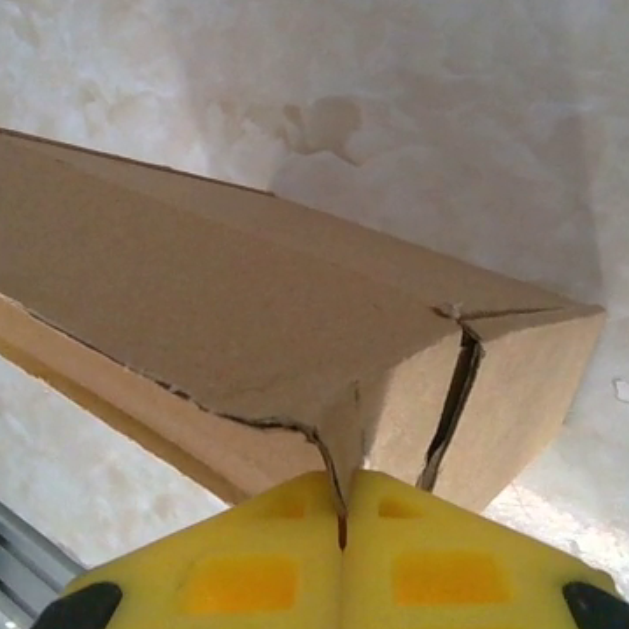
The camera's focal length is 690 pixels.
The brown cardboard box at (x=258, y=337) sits 1.0 in from the gripper's fingertips.
